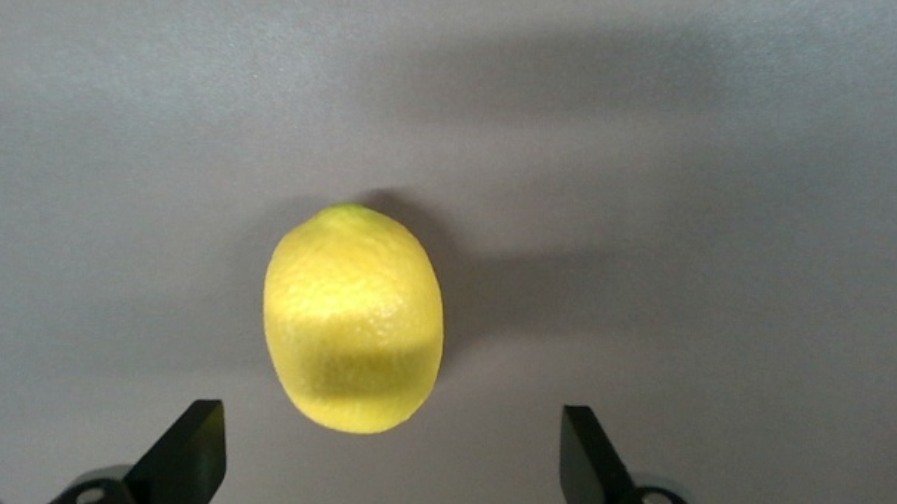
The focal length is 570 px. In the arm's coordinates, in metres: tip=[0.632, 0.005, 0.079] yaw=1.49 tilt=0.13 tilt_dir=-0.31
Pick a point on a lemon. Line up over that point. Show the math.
Lemon: pixel (354, 324)
Spot straight below the gripper: (401, 381)
Gap right in the picture ~ -0.015 m
Gap up in the picture ~ 0.022 m
Picture right, in the arm's axes = (cos(yaw), sin(yaw)) = (cos(1.49), sin(1.49)) = (0.081, 0.997)
Picture up, in the arm's axes = (-sin(yaw), cos(yaw)) = (-0.997, 0.081)
Move = gap right * picture right + gap up * picture up = -0.015 * (0.081, 0.997) + 0.022 * (-0.997, 0.081) = (-0.023, -0.013) m
Goal = tip + move = (0.632, 0.005) + (-0.023, -0.013) = (0.609, -0.008) m
Distance to move = sqrt((-0.023)**2 + (-0.013)**2) = 0.026 m
Already lined up (within 0.02 m)? 0.026 >= 0.02, so no
